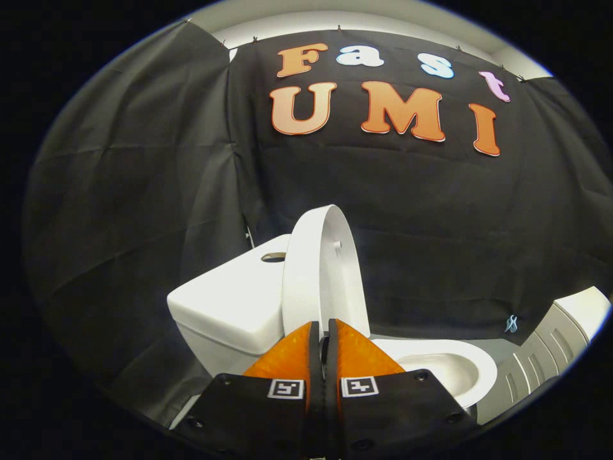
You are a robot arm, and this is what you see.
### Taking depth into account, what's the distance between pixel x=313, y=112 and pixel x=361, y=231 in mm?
Around 725 mm.

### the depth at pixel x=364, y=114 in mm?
Around 818 mm.

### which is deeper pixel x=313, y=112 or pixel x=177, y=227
Pixel x=313, y=112.

